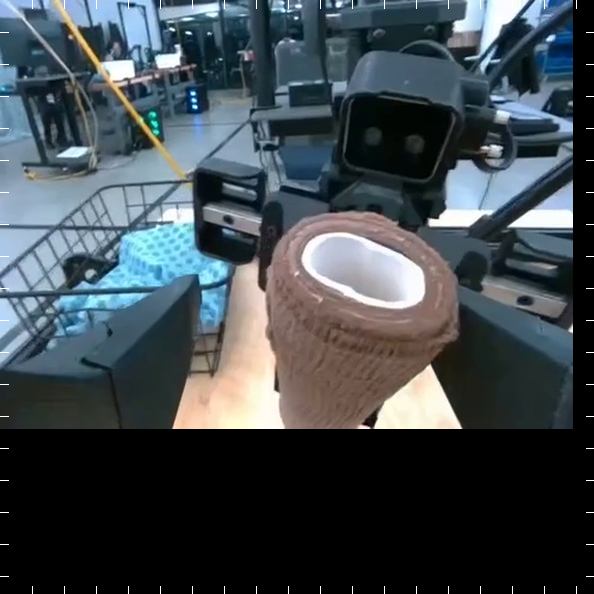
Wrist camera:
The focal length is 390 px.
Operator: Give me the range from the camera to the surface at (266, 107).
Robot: roughly 97 centimeters
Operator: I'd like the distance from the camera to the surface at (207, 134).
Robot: roughly 473 centimeters
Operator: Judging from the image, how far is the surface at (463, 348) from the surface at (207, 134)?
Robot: roughly 486 centimeters
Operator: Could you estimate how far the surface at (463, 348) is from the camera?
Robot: roughly 8 centimeters
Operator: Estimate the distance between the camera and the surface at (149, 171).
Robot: roughly 374 centimeters
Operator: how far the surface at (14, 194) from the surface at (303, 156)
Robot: roughly 293 centimeters
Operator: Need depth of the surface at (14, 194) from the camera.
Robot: roughly 339 centimeters
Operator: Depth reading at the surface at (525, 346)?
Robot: roughly 7 centimeters
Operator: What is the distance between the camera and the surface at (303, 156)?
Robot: roughly 196 centimeters
